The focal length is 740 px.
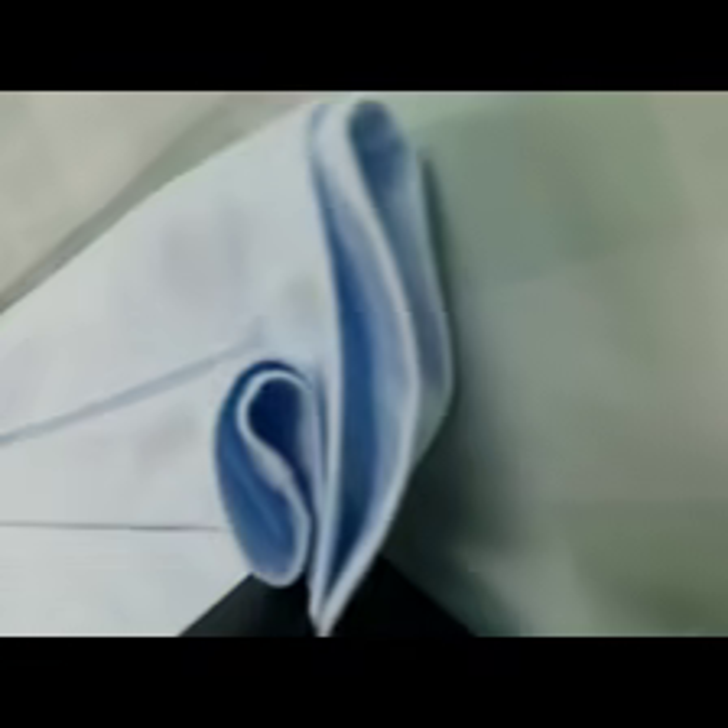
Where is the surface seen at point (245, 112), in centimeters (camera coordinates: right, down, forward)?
(-1.5, -6.1, 15.6)

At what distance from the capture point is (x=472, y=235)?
127mm

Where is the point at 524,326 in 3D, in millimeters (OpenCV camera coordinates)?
(36, -13, 128)

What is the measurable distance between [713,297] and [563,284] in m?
0.022

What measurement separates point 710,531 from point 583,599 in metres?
0.032

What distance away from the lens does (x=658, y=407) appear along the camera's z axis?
0.118 meters

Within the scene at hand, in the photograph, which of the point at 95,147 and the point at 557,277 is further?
the point at 95,147

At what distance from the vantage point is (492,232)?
12.4cm

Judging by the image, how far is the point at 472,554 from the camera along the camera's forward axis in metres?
0.157

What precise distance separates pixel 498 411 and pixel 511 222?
0.036m

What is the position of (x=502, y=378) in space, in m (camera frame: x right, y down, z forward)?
(0.034, -0.005, 0.136)

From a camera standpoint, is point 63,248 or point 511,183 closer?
point 511,183

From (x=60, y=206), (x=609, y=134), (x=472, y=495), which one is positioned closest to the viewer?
(x=609, y=134)

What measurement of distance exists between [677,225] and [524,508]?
6.1 centimetres

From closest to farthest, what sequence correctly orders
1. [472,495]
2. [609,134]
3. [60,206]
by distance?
[609,134]
[472,495]
[60,206]

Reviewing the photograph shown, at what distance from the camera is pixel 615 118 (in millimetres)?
106

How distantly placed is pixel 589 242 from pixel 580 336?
1.6 cm

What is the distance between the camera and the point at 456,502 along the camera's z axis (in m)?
0.154

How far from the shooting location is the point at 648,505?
126 mm

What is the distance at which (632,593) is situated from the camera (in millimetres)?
136

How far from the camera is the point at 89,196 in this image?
0.685 ft

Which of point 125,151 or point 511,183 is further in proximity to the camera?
point 125,151
